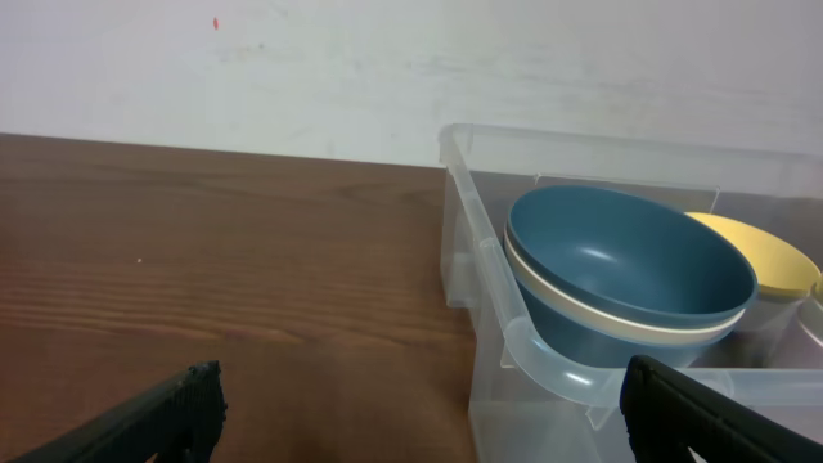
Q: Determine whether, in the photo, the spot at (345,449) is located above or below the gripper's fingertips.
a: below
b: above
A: a
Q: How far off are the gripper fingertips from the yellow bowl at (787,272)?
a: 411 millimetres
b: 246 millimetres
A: a
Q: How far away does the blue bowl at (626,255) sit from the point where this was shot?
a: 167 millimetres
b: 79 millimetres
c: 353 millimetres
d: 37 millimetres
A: c
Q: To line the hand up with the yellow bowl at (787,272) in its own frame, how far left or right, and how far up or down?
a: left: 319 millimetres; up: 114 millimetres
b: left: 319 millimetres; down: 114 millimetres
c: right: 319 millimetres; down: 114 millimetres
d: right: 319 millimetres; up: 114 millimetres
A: c
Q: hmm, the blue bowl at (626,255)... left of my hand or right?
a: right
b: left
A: a
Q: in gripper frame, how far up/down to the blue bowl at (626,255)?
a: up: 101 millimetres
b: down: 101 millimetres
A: b
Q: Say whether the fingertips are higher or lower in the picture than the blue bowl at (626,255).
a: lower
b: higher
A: a
